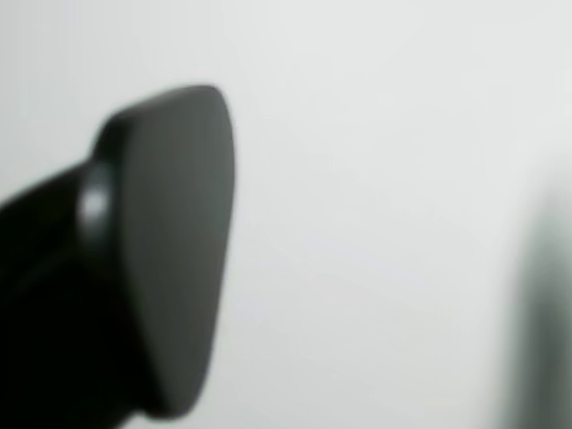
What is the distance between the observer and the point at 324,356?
0.266m

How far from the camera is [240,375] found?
0.944 feet

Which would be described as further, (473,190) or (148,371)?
(473,190)

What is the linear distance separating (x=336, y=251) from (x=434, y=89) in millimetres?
63

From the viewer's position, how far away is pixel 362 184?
0.853ft

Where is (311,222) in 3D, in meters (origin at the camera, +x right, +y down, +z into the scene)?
(0.010, 0.003, 0.272)

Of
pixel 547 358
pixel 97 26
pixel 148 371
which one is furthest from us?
pixel 97 26

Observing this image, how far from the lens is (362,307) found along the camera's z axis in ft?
0.845

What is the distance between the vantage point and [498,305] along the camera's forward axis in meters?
0.229

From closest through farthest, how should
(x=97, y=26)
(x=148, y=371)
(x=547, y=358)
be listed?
1. (x=148, y=371)
2. (x=547, y=358)
3. (x=97, y=26)

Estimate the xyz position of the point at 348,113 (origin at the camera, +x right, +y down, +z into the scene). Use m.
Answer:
(0.021, -0.034, 0.265)

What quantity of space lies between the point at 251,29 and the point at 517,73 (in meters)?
0.106

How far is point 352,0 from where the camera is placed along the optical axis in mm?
267

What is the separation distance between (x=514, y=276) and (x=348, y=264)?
0.058 meters

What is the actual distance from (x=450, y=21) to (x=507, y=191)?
0.058 meters

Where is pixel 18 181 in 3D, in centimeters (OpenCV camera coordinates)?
(-11.1, -1.5, 36.6)

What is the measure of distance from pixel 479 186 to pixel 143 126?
16.4 cm

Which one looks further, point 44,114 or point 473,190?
point 44,114

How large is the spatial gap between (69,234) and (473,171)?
17.2 cm

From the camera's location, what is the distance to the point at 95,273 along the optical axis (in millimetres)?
81

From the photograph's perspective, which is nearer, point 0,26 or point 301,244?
point 301,244

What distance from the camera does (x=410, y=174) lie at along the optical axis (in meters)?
0.249

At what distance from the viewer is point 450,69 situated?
0.242m
